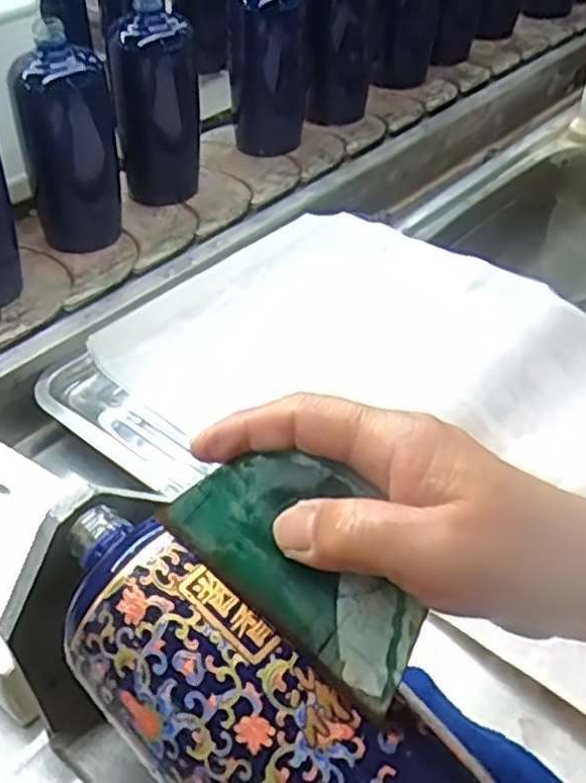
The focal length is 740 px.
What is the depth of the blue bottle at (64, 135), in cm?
66.9
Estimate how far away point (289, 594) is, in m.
0.25
